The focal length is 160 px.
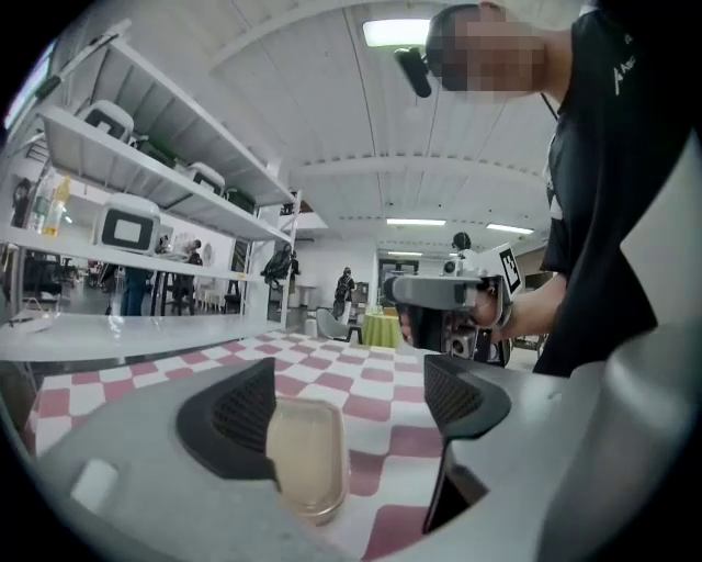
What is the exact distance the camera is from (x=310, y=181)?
289.5 centimetres

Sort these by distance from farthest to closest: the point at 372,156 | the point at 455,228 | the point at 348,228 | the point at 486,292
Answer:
the point at 348,228
the point at 455,228
the point at 372,156
the point at 486,292

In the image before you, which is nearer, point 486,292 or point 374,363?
point 486,292

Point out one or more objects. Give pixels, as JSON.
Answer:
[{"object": "container", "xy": [309, 456]}]

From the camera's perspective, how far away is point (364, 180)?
9.289 ft

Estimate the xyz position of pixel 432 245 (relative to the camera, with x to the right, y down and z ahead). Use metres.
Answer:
(3.048, -1.284, 5.777)

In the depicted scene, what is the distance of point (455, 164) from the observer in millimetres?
1962

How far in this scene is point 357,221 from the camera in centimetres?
468.2

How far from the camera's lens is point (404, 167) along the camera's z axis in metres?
2.169

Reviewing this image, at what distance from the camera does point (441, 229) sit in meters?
4.573

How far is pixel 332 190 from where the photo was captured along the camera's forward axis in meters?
3.238

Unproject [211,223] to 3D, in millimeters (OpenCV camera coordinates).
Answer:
(-1256, -504, 1180)

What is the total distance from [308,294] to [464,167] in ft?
17.242

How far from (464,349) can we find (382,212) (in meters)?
4.292

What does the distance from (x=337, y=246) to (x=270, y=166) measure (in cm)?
369.2

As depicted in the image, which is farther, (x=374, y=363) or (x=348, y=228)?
(x=348, y=228)

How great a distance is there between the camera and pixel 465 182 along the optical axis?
7.757 ft

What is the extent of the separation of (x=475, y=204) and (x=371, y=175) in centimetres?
242.3
